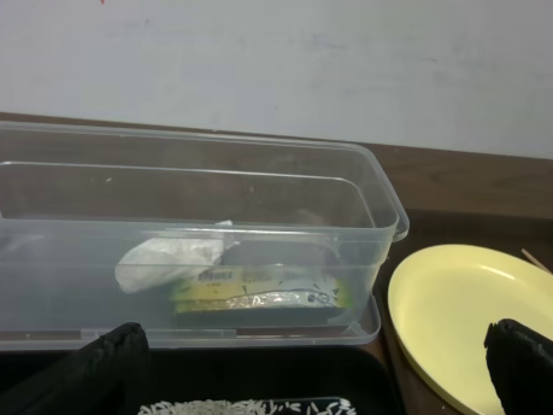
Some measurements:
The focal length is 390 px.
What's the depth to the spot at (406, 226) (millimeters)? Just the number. 248
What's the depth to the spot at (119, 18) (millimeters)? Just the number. 529
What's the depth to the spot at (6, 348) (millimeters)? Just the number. 271
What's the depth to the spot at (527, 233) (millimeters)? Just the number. 424
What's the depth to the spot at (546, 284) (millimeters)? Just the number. 336
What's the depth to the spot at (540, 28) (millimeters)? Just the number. 517
